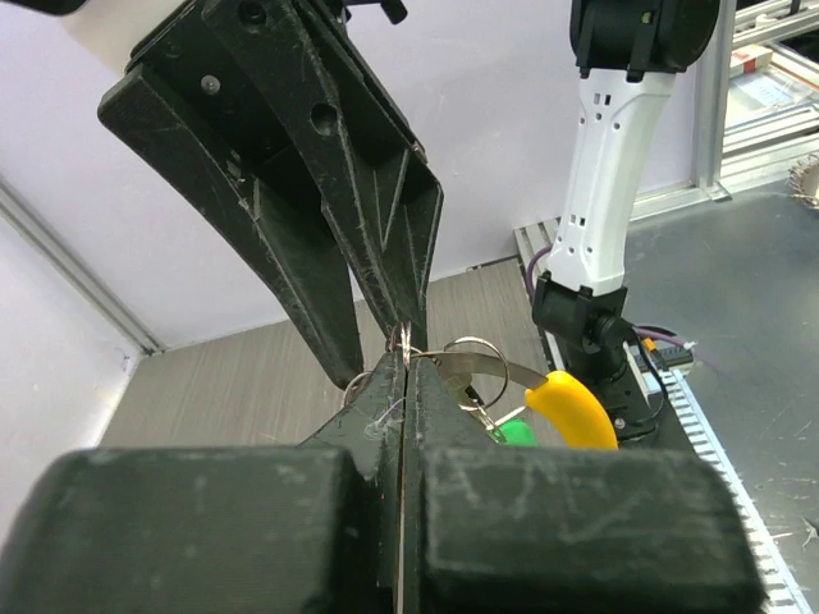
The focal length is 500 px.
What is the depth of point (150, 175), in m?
0.739
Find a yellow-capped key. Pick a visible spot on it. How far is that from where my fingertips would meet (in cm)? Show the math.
Where the fingertips would meet: pixel (402, 366), depth ~ 14.9 cm
Yellow-capped key: pixel (561, 399), depth ~ 15.9 cm
Forward = object depth - fingertip depth = 15.9 - 14.9 = 1.0 cm
Right of the fingertips ~ 5.0 cm
Down from the fingertips ~ 1.2 cm
Distance = sqrt(forward**2 + right**2 + down**2) = sqrt(1.0**2 + 5.0**2 + 1.2**2) = 5.2 cm
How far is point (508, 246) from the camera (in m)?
0.842
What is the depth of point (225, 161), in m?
0.164
